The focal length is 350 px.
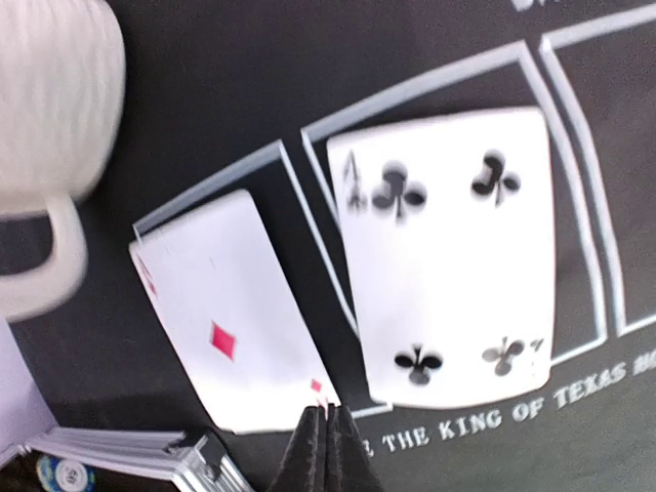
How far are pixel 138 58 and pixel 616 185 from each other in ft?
0.549

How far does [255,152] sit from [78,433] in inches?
8.93

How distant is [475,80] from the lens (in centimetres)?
8.2

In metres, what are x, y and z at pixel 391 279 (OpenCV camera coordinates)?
(0.019, 0.011, 0.099)

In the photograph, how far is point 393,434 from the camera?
112 mm

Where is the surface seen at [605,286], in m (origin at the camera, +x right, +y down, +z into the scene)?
(0.086, 0.014, 0.083)

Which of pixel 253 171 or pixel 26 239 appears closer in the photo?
pixel 253 171

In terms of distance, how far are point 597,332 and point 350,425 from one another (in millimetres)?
83

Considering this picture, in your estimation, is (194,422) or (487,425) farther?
(194,422)

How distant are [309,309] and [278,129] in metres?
0.056

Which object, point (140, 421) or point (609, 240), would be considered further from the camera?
point (140, 421)

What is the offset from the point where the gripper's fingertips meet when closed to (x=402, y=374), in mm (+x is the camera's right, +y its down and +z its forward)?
(24, -9, 11)

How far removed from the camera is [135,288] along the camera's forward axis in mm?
130

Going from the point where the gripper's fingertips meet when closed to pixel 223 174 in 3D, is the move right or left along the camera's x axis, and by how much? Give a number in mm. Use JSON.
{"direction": "left", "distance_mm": 33}

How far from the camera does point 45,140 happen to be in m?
0.086

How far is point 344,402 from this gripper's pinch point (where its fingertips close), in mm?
22

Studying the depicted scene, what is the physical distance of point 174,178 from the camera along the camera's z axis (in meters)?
0.113

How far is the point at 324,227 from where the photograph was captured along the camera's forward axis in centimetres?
10.2

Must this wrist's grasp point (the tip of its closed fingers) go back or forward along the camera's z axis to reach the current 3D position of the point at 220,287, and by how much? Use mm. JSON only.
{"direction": "forward", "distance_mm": 20}

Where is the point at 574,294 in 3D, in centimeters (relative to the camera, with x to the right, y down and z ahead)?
(7.5, 1.6, 8.6)

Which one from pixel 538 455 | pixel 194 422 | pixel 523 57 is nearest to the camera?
pixel 523 57

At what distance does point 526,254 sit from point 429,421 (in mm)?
66

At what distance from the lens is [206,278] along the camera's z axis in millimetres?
114

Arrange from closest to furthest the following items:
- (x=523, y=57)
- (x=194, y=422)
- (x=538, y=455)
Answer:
(x=523, y=57) < (x=538, y=455) < (x=194, y=422)

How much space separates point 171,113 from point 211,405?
115mm

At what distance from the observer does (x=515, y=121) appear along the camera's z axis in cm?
8.0

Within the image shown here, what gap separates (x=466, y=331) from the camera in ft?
0.316
